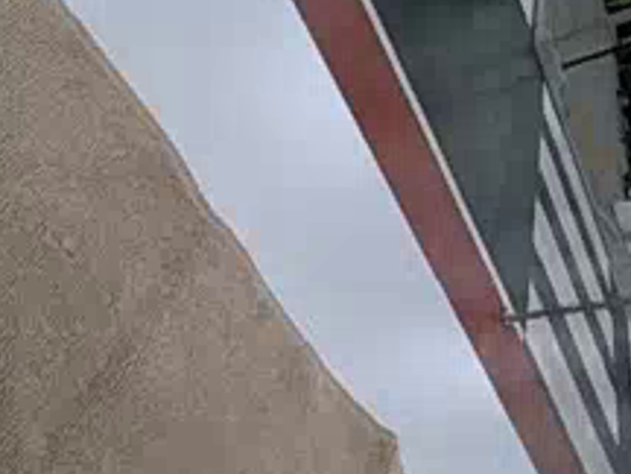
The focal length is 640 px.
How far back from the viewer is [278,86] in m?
0.390

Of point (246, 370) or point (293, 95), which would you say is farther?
point (293, 95)

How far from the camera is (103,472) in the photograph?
0.218 m

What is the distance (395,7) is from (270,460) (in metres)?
3.152

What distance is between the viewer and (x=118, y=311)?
0.788 ft

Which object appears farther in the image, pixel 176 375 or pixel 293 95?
pixel 293 95

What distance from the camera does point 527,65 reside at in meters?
5.714

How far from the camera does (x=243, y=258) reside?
1.049 feet

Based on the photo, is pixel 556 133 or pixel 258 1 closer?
pixel 258 1

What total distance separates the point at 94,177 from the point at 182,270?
0.059 meters

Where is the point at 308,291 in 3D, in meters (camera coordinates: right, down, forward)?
(-0.006, 0.031, 0.368)

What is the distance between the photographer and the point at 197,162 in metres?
0.305

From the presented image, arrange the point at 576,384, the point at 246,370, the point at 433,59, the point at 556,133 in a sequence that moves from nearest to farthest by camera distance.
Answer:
1. the point at 246,370
2. the point at 433,59
3. the point at 576,384
4. the point at 556,133

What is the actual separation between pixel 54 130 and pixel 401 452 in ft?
1.005

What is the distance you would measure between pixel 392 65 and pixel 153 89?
2790 mm

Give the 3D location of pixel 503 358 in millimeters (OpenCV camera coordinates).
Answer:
(956, 631, 3423)

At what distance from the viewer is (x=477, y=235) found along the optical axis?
3.478 metres

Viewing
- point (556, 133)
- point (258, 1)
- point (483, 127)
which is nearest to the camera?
point (258, 1)

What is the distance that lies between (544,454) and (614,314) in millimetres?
3372

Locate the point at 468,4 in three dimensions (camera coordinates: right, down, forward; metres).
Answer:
(1.001, -1.554, 4.453)

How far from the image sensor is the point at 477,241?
3.461m

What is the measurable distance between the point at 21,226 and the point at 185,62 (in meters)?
0.139

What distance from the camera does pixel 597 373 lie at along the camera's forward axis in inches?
210.44
